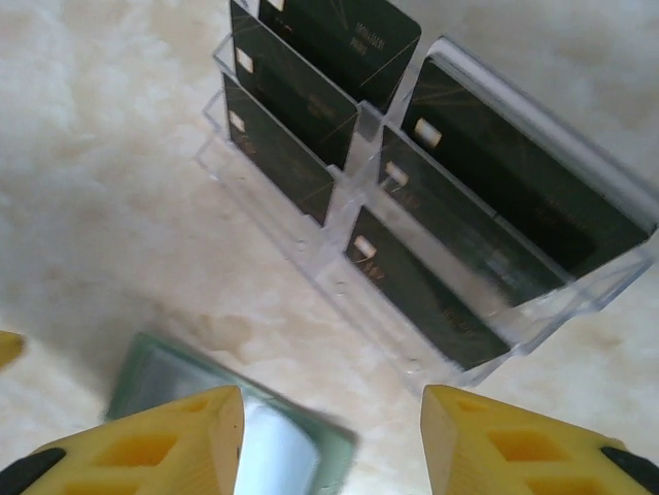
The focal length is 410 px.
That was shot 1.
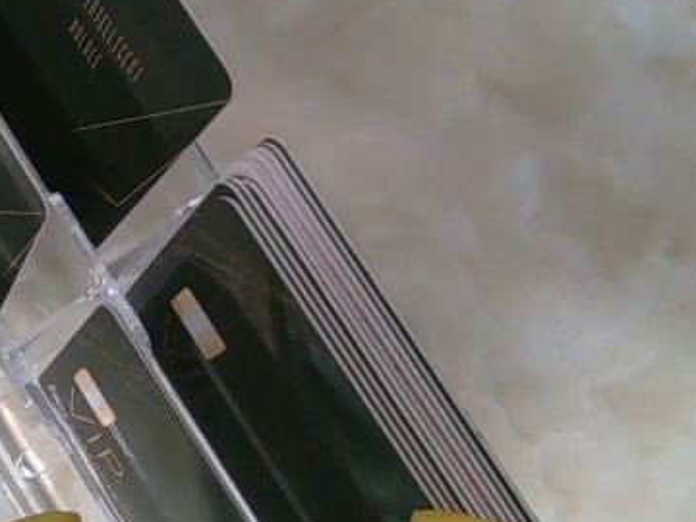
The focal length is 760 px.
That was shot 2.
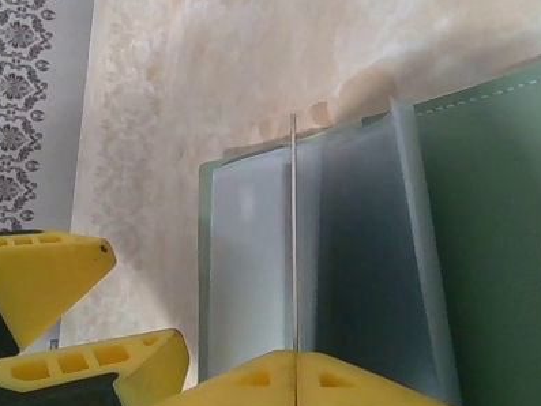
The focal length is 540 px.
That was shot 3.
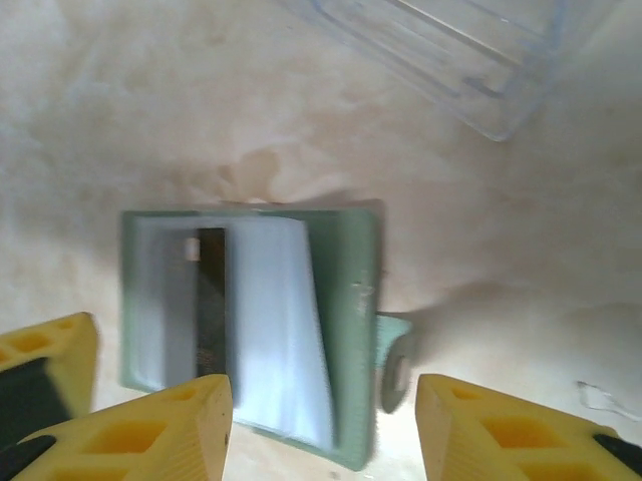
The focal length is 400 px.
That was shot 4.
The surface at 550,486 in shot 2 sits 0.21 meters from the camera.
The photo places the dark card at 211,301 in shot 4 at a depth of 0.19 meters.
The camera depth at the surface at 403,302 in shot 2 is 0.21 meters.
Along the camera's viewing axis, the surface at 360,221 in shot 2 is 0.21 meters out.
